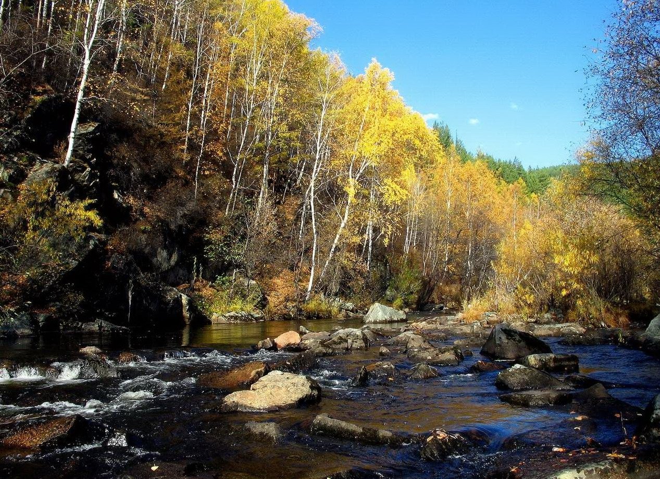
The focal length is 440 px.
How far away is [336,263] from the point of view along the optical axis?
1056 inches

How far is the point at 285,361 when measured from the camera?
11.4 meters

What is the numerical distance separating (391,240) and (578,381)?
99.6ft

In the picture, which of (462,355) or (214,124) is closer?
(462,355)

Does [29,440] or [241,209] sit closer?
[29,440]

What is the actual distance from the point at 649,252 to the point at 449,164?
33.7m

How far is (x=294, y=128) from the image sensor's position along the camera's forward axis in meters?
33.6

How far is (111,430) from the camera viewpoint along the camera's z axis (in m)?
6.21

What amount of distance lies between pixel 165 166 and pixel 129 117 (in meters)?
3.15

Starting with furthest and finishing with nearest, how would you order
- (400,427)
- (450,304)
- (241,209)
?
(450,304), (241,209), (400,427)

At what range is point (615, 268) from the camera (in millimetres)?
18094

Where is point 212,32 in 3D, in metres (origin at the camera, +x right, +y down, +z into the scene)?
(-7.90, -13.95, 29.62)

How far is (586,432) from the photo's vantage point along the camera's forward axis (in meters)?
6.18

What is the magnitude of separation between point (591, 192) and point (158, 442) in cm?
1596

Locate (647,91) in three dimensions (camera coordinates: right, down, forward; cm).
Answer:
(859, -401, 1190)

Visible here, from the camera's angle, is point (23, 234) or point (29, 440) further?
point (23, 234)

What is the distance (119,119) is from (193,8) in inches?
479

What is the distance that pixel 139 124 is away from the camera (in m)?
24.4

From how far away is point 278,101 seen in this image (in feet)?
90.1

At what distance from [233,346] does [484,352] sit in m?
7.90

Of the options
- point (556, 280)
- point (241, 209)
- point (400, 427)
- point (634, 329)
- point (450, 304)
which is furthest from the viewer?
point (450, 304)

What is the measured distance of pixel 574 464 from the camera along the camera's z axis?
15.8 feet

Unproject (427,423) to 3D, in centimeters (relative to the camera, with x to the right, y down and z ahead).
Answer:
(154, 290, 693)
